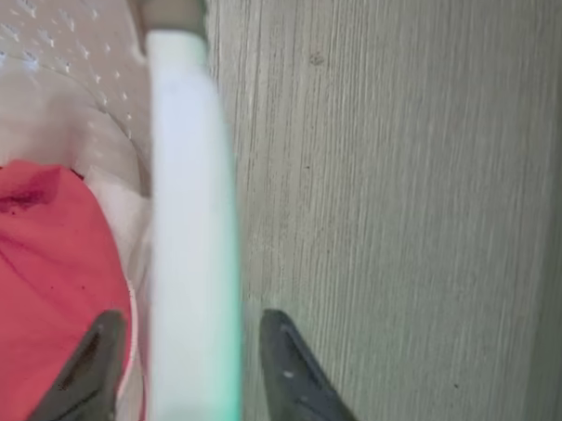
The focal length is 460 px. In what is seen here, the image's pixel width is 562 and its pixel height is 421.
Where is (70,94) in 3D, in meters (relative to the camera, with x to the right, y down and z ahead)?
(-0.078, -0.044, 0.163)

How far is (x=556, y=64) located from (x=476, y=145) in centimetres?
4.9

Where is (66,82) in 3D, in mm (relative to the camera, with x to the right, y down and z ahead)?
(-79, -48, 161)

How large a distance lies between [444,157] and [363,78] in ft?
0.166

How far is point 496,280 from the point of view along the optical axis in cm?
22.2

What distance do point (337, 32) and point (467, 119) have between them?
0.228 feet

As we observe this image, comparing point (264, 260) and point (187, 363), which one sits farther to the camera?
point (264, 260)

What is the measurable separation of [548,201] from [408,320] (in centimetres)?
7.9

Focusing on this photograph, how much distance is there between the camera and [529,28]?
23.1 cm

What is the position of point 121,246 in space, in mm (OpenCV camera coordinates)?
(-57, 13, 158)

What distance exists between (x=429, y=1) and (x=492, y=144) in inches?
2.76

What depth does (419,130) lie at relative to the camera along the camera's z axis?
8.84 inches

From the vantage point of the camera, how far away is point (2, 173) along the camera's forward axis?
6.08 inches

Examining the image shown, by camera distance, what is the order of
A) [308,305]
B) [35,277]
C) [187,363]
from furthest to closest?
1. [308,305]
2. [35,277]
3. [187,363]

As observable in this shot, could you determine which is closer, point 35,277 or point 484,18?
point 35,277

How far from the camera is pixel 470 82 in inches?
8.96

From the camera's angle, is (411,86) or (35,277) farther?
(411,86)

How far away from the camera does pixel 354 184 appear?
22.0 cm

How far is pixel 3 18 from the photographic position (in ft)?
0.426

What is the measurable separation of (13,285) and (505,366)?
8.24 inches

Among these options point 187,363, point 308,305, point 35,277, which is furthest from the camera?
point 308,305

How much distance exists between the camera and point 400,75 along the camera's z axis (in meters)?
0.226

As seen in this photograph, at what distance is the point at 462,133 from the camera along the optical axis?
226 mm
